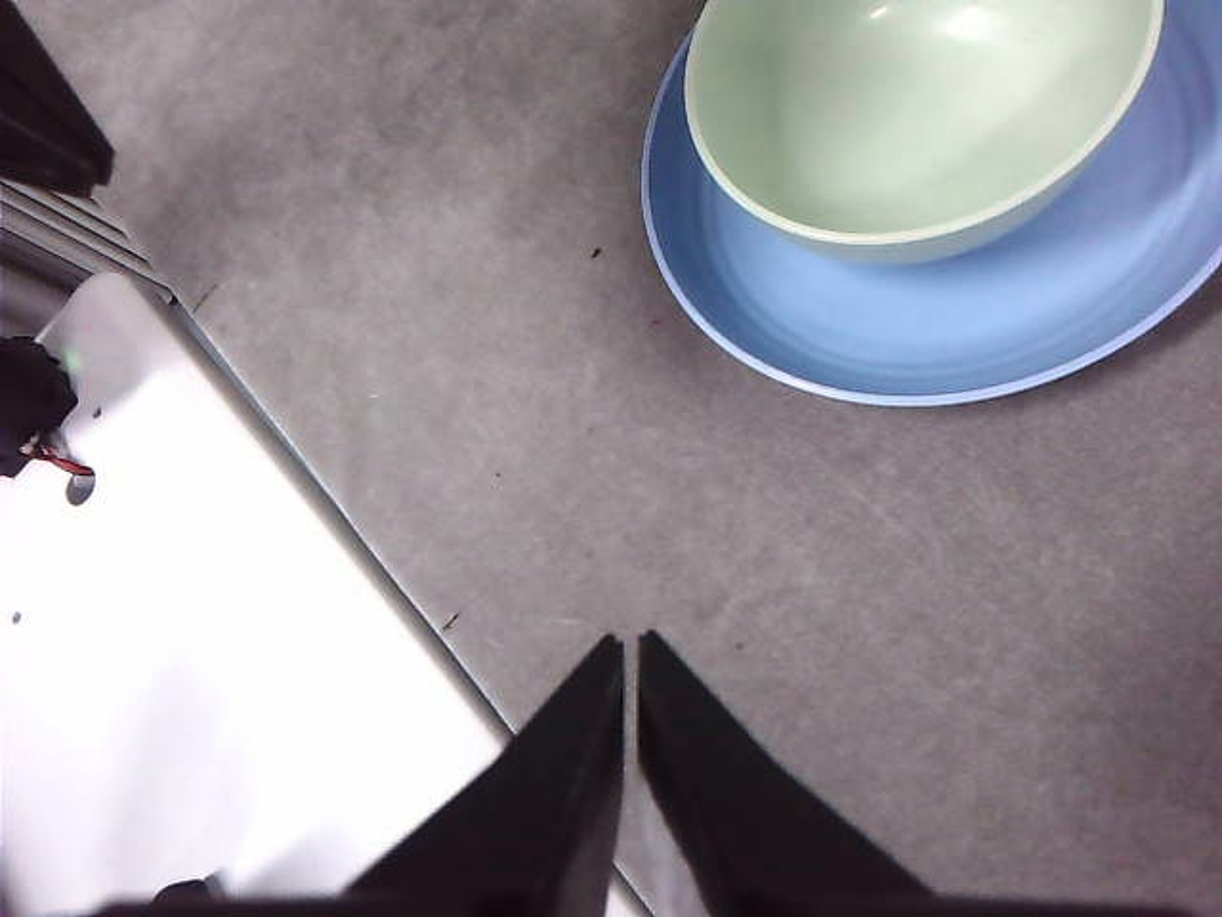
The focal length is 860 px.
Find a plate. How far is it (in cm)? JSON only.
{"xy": [1007, 316], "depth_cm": 27.5}
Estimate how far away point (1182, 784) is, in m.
0.233
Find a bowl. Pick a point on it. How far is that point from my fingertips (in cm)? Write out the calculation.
Where the fingertips would meet: pixel (633, 662), depth: about 12.3 cm
Bowl: pixel (898, 132), depth: about 31.2 cm
Ahead = object depth - fingertip depth = 31.2 - 12.3 = 18.9 cm
Right of the fingertips: about 9.7 cm
Down from the fingertips: about -14.6 cm
Straight-line distance = sqrt(ahead^2 + right^2 + down^2) = sqrt(18.9^2 + 9.7^2 + (-14.6)^2) = 25.8 cm
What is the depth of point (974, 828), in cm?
24.9
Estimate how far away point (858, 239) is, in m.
0.252
